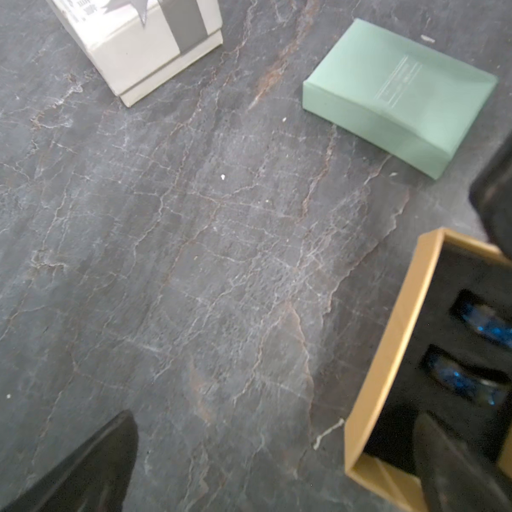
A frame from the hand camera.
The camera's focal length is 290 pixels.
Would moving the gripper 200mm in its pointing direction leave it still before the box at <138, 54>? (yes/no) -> no
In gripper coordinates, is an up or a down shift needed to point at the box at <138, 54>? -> up
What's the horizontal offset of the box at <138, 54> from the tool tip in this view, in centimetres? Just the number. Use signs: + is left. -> 8
